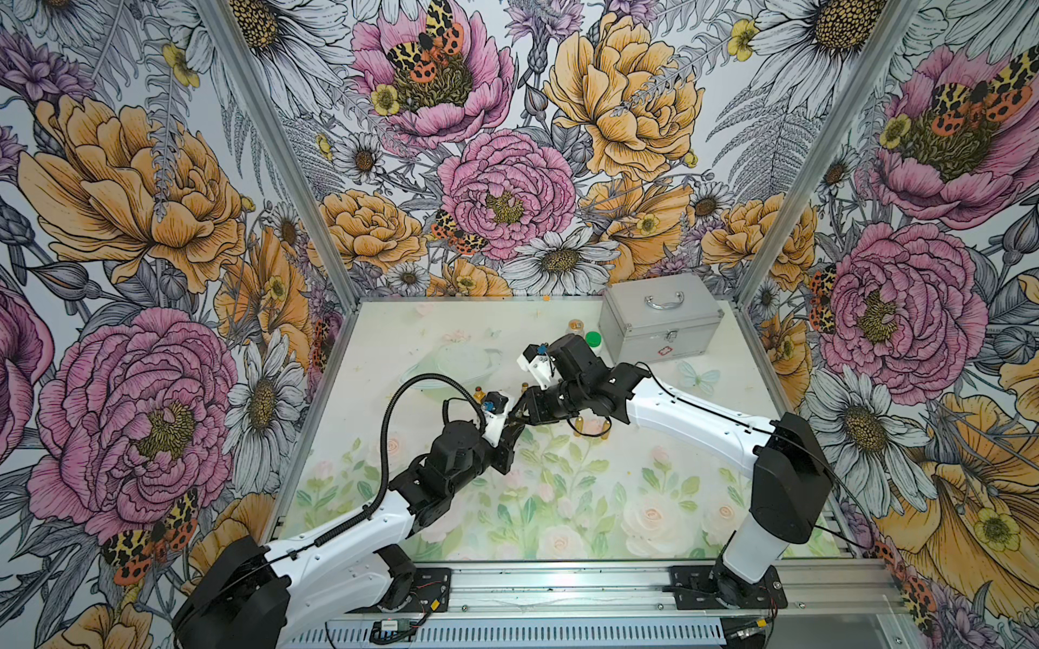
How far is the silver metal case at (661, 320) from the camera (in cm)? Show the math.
True size ≈ 21.3 cm
Opposite edges: (661, 278), (661, 361)
Size in pixels = 361 - 278 = 83 px
Focal length ≈ 410 px
Distance from the camera = focal length * true size / size in pixels = 410 * 21.3 / 83 = 105.2 cm
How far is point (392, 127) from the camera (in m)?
0.892
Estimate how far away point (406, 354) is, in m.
1.121
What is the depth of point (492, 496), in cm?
87.1
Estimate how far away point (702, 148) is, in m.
0.930
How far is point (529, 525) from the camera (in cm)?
83.2
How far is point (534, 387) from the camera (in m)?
0.719
